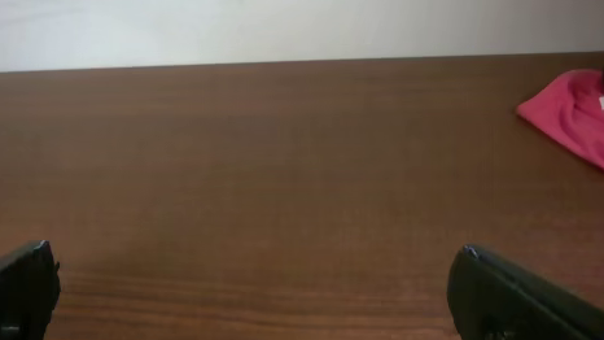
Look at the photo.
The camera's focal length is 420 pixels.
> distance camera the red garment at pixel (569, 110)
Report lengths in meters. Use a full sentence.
The z-distance from the camera to the red garment is 0.414 m.
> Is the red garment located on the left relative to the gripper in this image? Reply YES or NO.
NO
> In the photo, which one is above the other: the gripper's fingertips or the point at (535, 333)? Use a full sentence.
In the photo, the gripper's fingertips are above the point at (535, 333).
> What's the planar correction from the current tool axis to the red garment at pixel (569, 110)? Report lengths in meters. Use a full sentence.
Aligning the claw with the red garment at pixel (569, 110) in gripper coordinates takes 0.313 m to the right and 0.103 m down.
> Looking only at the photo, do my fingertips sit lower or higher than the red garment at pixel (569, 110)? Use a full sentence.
In the photo, the fingertips appear lower than the red garment at pixel (569, 110).
